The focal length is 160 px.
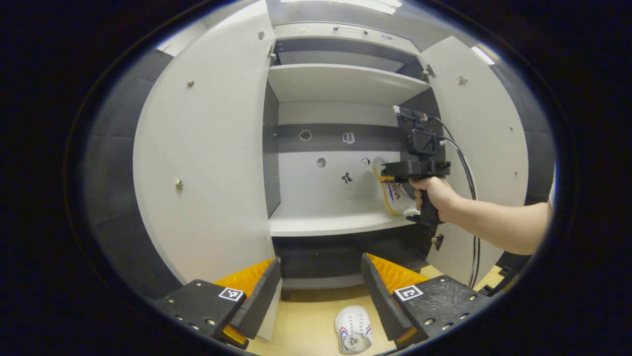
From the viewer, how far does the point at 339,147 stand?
0.576 meters

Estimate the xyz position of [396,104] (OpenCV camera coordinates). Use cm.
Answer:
(34.5, -37.0, 54.3)

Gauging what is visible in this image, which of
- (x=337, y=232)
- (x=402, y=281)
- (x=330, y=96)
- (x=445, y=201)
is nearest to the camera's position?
(x=402, y=281)

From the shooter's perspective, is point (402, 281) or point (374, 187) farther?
point (374, 187)

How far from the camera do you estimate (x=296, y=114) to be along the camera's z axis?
0.547 metres

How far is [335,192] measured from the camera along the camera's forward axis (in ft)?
1.955

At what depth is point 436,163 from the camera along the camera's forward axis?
0.800 ft

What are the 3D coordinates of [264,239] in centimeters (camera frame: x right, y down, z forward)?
(-11.1, 14.4, 30.2)

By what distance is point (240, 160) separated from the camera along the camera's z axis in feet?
0.730

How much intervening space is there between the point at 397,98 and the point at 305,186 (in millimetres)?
543

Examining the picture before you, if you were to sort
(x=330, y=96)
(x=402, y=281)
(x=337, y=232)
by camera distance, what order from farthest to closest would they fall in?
(x=330, y=96)
(x=337, y=232)
(x=402, y=281)

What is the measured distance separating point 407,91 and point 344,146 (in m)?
0.353

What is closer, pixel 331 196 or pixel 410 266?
pixel 410 266

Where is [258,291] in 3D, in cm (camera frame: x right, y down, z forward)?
(-4.2, 9.1, 8.0)

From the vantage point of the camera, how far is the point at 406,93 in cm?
43.3

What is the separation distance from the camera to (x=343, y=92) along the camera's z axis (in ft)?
1.579

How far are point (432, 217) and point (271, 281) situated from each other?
0.304m

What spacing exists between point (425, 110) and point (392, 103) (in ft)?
0.618

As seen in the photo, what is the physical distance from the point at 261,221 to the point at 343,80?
1.649 ft

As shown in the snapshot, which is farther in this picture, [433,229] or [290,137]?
[290,137]

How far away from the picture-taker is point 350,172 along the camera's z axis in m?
0.591

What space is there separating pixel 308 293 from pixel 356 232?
1.072 ft

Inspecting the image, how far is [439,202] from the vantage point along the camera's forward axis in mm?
223
